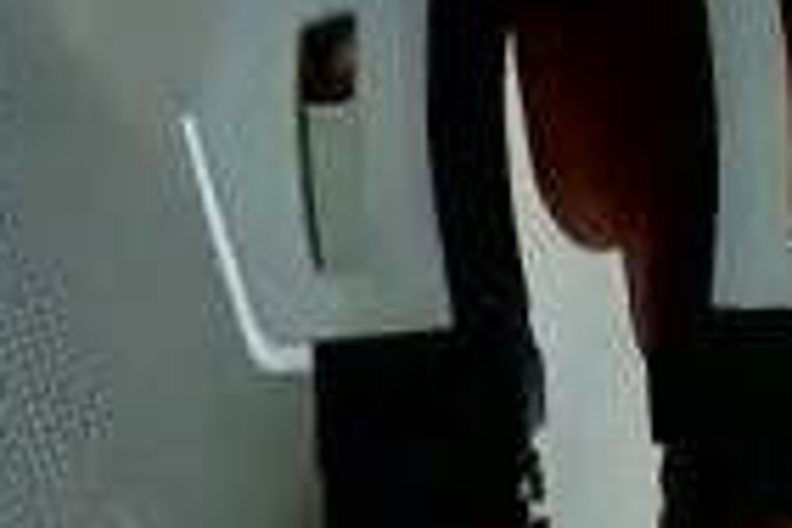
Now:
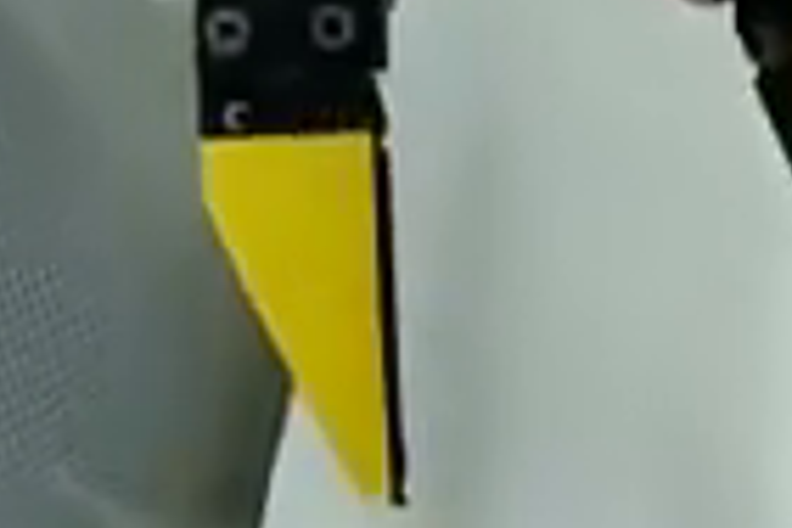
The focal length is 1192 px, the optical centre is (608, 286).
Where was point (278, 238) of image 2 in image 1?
moved
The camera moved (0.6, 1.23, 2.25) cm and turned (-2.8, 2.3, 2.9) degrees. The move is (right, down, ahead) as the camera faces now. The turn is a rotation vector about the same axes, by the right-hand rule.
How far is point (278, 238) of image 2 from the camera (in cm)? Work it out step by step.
Same point in image 1: it moved, so can't triangulate
Depth ≈ 13.4 cm
